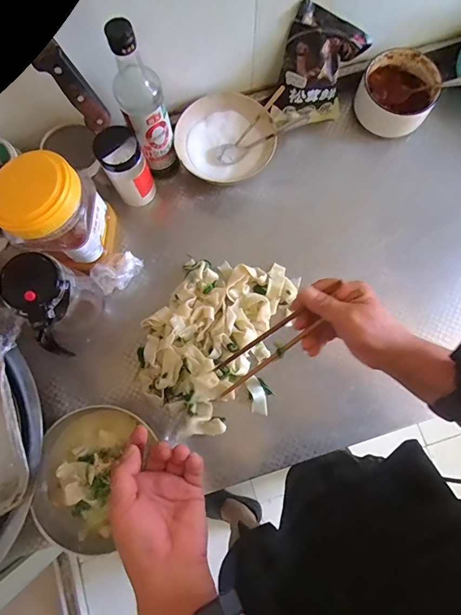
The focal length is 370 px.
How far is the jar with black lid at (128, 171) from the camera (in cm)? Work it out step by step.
Endpoints: (105, 128), (149, 203)
True span: about 13.4 cm
Apparent span = sqrt((149 - 105)^2 + (203 - 128)^2) = 87 px
Distance = focal length * true span / apparent span = 370 * 13.4 / 87 = 57.0 cm
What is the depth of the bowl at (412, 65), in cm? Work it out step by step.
Endpoints: (397, 48), (397, 138)
True span: about 15.6 cm
Apparent span = 138 - 48 = 90 px
Distance = focal length * true span / apparent span = 370 * 15.6 / 90 = 64.1 cm
